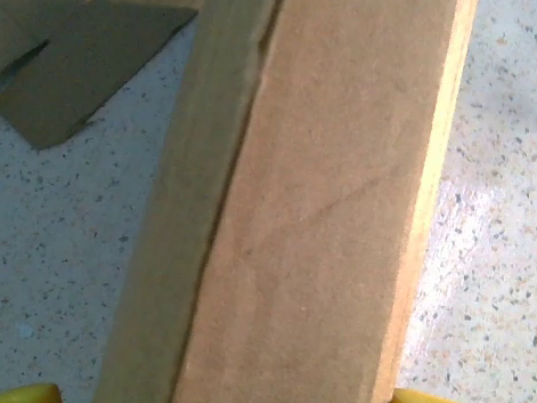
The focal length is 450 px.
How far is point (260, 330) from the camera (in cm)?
7.6
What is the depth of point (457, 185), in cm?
24.3
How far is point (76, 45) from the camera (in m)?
0.25
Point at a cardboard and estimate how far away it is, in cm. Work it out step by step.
Position in the image: (116, 31)
Edges: (75, 13), (135, 74)
Apparent span = √((135 − 75)² + (74 − 13)²) = 86 px
Physical span ≈ 4.9 cm
Depth = focal length × physical span / apparent span = 450 × 4.9 / 86 = 25.6 cm
